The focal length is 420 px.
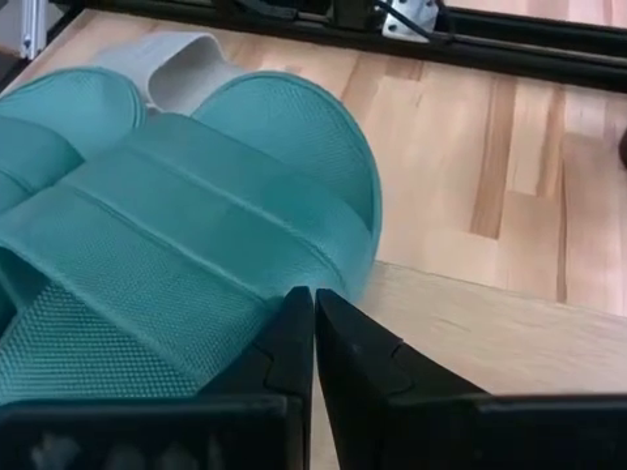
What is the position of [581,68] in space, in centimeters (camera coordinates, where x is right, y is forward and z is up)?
(26.2, 43.3, 16.3)

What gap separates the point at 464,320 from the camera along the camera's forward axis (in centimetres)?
15.8

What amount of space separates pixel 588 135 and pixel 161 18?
49.0cm

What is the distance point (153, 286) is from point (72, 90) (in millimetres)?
125

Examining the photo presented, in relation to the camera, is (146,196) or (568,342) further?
(568,342)

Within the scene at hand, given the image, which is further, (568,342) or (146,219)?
(568,342)

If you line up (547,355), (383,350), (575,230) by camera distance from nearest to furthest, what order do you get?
1. (383,350)
2. (547,355)
3. (575,230)

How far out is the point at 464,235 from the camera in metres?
0.35

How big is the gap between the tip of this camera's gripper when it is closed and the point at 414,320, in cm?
6.1

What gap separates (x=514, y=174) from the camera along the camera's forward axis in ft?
1.26

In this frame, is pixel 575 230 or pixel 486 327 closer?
pixel 486 327

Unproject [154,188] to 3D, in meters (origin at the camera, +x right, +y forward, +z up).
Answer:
(-0.050, 0.130, 0.015)

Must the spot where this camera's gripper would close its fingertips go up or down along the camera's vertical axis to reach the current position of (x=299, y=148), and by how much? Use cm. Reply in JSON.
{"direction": "up", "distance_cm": 5.3}

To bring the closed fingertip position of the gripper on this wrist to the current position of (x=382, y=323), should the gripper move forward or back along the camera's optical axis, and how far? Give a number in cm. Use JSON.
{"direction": "forward", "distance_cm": 4.8}

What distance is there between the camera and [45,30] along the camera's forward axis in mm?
490

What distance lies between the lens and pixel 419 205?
0.37 meters

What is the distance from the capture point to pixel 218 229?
0.13 m

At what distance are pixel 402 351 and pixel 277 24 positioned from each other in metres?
0.49

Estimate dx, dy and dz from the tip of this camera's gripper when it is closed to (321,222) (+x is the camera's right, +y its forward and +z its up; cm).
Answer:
(0.1, 2.7, 2.2)

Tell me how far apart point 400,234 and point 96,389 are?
27.5cm

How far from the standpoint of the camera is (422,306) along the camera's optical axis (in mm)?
161

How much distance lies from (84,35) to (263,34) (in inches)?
8.91

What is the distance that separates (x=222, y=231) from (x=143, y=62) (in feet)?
1.07

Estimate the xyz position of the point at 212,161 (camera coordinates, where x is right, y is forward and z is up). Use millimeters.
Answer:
(-35, 143, 25)

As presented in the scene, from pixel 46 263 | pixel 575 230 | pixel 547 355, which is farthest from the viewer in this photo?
pixel 575 230

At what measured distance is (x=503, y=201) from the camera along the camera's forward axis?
1.207 ft

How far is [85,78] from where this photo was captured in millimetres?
186
